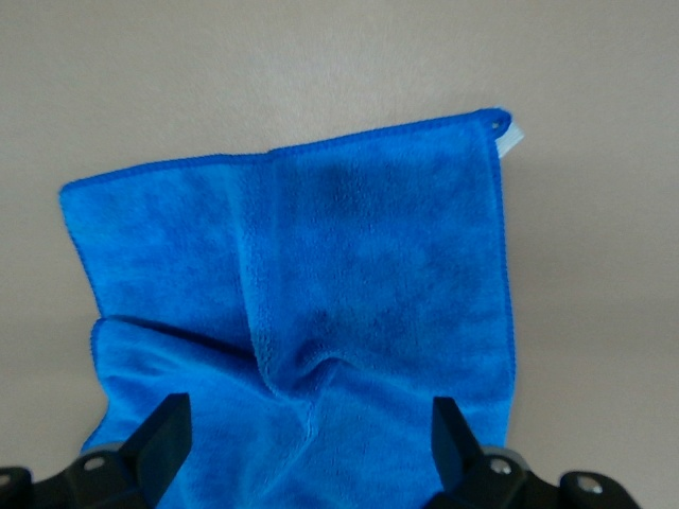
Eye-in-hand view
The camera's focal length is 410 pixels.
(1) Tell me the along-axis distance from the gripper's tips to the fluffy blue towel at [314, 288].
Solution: 7.8 cm
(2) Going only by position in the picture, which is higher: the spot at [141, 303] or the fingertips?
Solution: the spot at [141, 303]
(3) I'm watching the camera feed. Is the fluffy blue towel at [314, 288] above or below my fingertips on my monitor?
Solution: above
